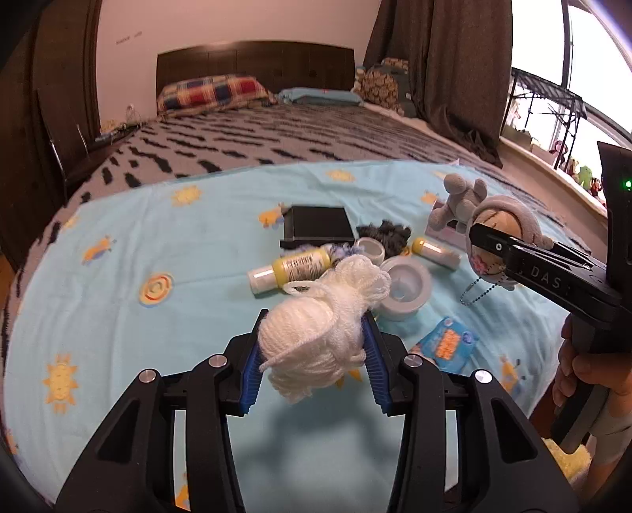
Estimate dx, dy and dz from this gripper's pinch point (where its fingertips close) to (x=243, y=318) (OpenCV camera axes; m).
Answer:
(-0.066, 0.023, 0.079)

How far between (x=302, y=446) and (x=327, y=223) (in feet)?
0.78

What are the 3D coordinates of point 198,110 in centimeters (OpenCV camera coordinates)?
(-64.7, -79.4, 105.5)

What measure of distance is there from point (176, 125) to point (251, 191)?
930 mm

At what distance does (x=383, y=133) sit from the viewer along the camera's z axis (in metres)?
0.85

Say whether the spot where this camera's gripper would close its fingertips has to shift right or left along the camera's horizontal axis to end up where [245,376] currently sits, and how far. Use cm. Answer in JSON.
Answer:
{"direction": "left", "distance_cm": 2.3}

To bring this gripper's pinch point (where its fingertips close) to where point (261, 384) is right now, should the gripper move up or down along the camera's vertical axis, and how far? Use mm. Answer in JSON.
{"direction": "down", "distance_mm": 65}

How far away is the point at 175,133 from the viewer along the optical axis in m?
0.80

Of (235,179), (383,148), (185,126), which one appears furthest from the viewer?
(185,126)

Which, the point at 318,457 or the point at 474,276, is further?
the point at 474,276

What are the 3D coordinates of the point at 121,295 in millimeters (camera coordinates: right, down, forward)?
(-218, 46, 206)

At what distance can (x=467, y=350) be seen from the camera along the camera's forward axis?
16.7 cm

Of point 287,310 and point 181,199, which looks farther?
point 181,199

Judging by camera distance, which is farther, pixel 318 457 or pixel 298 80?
pixel 298 80

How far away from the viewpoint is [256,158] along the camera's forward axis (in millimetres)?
517

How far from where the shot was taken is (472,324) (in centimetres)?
20.7

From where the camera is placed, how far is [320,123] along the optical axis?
0.85 metres

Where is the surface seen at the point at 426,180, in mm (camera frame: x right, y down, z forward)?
(245, -164, 488)

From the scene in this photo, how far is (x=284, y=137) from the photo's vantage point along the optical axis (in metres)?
0.66

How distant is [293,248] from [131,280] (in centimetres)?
20.1

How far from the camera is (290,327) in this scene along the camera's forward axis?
3.79 inches

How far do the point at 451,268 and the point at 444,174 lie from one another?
15.56 inches

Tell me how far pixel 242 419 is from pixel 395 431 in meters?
0.11

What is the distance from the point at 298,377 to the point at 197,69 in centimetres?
185.4

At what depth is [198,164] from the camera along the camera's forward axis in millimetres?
497

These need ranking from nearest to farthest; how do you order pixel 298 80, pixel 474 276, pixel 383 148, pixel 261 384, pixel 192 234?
1. pixel 261 384
2. pixel 474 276
3. pixel 192 234
4. pixel 383 148
5. pixel 298 80

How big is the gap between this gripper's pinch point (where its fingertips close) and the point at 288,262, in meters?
0.11
